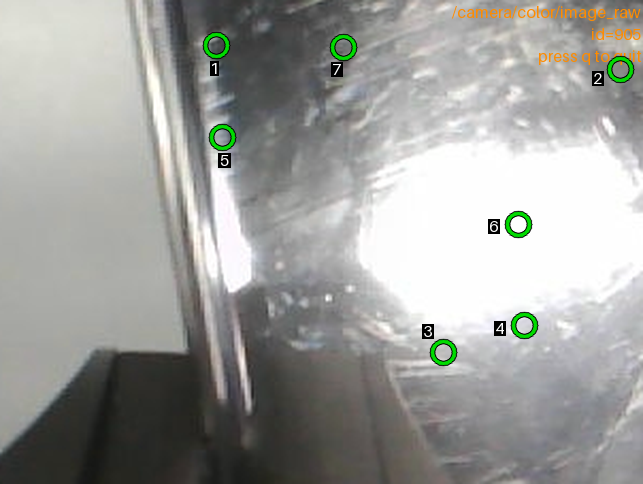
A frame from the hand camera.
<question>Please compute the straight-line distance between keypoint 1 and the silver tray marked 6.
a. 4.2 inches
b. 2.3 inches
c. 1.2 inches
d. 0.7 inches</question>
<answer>b</answer>
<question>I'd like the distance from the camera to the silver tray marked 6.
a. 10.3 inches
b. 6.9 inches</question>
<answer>b</answer>
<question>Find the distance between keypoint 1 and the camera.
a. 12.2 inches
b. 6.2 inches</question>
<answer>b</answer>
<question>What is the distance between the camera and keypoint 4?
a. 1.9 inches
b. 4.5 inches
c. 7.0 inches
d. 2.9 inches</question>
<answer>c</answer>
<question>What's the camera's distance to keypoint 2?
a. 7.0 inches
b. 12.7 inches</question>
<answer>a</answer>
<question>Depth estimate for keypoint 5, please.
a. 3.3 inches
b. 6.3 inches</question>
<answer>b</answer>
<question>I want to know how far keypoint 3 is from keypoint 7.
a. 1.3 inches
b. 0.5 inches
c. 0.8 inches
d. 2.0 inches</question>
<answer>d</answer>
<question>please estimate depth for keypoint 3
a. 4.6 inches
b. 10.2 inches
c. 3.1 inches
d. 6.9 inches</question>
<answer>d</answer>
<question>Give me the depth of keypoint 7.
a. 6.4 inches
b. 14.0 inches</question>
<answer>a</answer>
